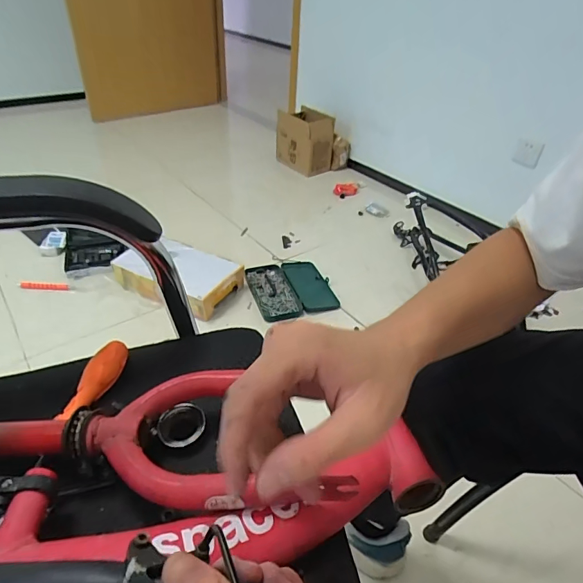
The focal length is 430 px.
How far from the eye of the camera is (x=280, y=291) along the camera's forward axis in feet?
4.275

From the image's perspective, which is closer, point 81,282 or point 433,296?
point 433,296

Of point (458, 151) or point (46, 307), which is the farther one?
point (458, 151)

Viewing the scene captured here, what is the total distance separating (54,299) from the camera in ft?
4.075

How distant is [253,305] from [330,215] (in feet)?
2.204

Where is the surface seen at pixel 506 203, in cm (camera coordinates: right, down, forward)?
(78.2, -31.8, 154.5)

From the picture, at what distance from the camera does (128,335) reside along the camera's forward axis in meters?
1.208

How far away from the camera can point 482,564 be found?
0.749 metres

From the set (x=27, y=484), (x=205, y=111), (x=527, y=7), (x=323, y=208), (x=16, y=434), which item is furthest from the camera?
(x=205, y=111)

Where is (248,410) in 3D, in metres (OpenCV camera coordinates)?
(-0.020, 0.055, 0.197)

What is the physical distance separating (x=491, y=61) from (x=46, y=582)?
1537 mm

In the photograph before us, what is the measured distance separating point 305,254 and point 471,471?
3.746 feet

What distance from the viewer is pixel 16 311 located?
1262mm

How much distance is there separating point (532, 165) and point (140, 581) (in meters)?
1.662

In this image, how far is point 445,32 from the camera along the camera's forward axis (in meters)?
1.160

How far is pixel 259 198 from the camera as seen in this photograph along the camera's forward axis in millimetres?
1717

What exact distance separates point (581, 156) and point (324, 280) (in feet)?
3.492

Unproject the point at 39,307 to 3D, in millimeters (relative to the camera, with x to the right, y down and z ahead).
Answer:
(-733, 47, 1234)

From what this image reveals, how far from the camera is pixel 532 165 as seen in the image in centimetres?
147.1

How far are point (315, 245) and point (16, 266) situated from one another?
0.951 metres

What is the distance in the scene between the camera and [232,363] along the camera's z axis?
0.485 meters

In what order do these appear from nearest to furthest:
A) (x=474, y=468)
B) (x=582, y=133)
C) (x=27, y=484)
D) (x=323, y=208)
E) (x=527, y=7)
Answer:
(x=27, y=484) → (x=474, y=468) → (x=527, y=7) → (x=582, y=133) → (x=323, y=208)

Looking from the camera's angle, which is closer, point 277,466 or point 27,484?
point 277,466
